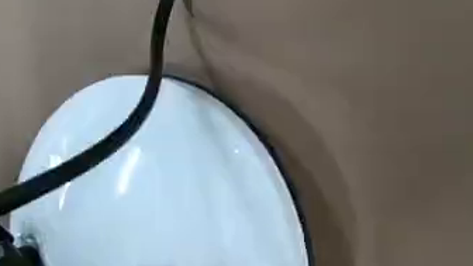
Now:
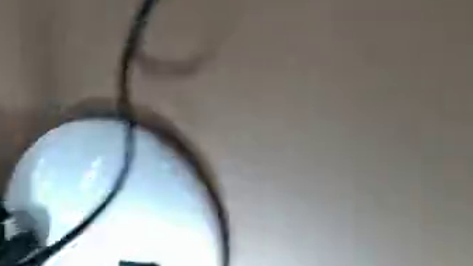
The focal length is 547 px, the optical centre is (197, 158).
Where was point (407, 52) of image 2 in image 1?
out of view
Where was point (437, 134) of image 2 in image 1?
out of view
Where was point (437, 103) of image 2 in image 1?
out of view
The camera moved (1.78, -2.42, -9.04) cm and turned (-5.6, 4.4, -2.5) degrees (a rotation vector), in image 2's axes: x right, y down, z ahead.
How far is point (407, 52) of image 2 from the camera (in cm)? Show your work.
Match in image 1: out of view, so can't triangulate
Depth ≈ 22.6 cm
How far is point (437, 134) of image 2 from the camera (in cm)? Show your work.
Match in image 1: out of view, so can't triangulate
Depth ≈ 22.5 cm
